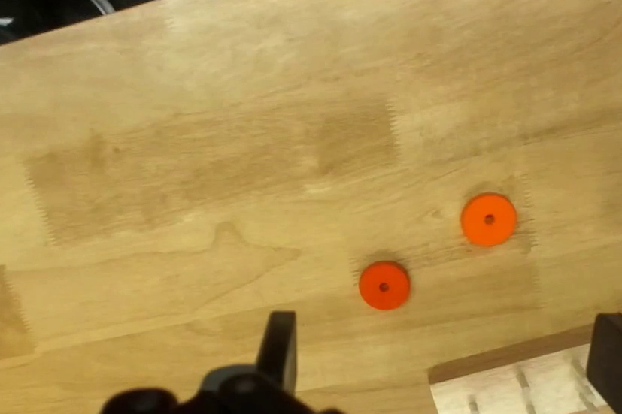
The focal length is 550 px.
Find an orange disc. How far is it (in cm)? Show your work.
Pixel: (489, 217)
Endpoints: (461, 219), (516, 219)
Size in pixels = 516 - 461 = 55 px
Real size ≈ 3.8 cm
Depth = focal length × real size / size in pixels = 550 × 3.8 / 55 = 38.0 cm
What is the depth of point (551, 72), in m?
0.361
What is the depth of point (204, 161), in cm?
39.8
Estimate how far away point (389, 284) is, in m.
0.404
